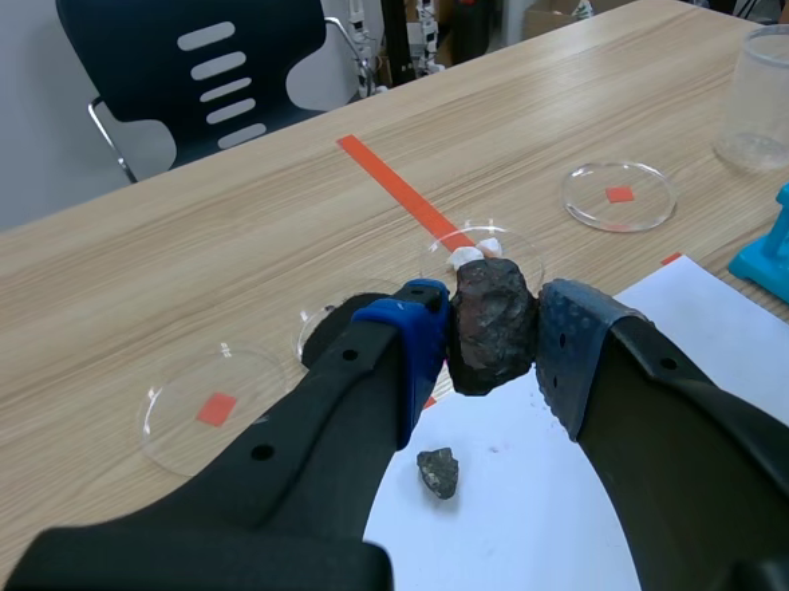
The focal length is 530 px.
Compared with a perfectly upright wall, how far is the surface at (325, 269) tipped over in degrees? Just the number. 90
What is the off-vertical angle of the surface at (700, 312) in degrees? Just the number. 89
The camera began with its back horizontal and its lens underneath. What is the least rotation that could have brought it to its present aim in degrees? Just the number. 44
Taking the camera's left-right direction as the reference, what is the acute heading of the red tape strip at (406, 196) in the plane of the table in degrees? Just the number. 58
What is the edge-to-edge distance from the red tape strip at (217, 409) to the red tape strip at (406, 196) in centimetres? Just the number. 19
